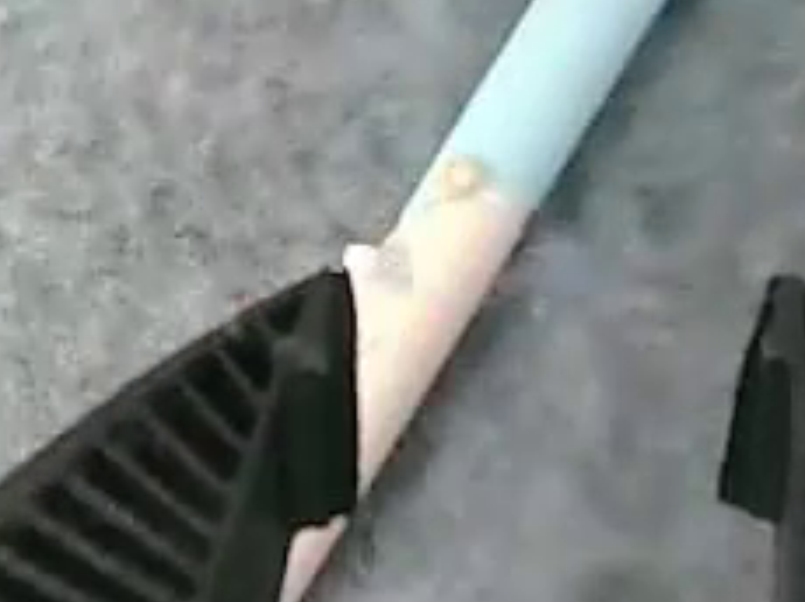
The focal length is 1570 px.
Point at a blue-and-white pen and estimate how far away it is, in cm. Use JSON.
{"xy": [421, 281], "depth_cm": 16.7}
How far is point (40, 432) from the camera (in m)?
0.189
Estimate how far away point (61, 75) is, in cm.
20.6
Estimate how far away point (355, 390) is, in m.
0.127
